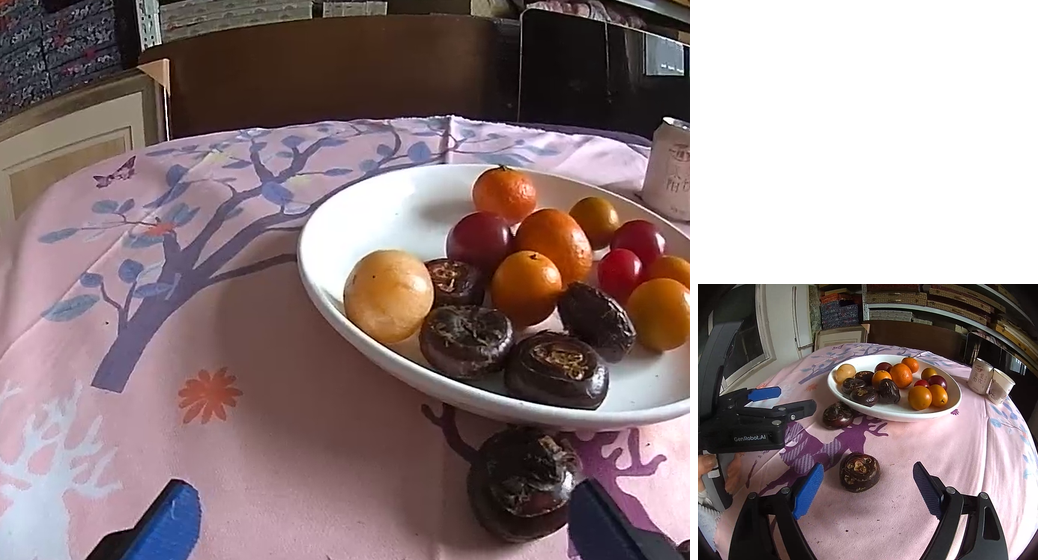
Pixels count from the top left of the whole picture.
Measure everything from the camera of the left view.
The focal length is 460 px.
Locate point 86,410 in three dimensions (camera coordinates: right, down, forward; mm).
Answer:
(-130, 59, 197)

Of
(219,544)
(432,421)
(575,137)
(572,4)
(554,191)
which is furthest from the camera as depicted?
(572,4)

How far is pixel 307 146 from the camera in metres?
0.49

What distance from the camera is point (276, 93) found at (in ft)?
3.55

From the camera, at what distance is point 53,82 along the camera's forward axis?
1068 mm

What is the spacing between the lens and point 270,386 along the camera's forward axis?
205 mm

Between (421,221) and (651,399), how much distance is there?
0.19m

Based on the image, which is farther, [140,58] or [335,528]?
[140,58]

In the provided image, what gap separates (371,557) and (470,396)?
6.5cm

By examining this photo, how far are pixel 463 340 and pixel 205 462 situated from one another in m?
0.12

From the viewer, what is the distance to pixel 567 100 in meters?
1.00

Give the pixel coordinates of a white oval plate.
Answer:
(368, 196)

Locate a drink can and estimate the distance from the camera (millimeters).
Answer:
(682, 170), 325 millimeters

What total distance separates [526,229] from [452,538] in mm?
162

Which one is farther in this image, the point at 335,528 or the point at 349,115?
the point at 349,115

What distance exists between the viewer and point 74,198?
45.3cm

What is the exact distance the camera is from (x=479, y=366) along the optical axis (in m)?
0.17

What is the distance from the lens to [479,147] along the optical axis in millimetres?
474

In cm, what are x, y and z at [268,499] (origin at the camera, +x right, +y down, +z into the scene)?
(-3.0, 8.1, 15.7)
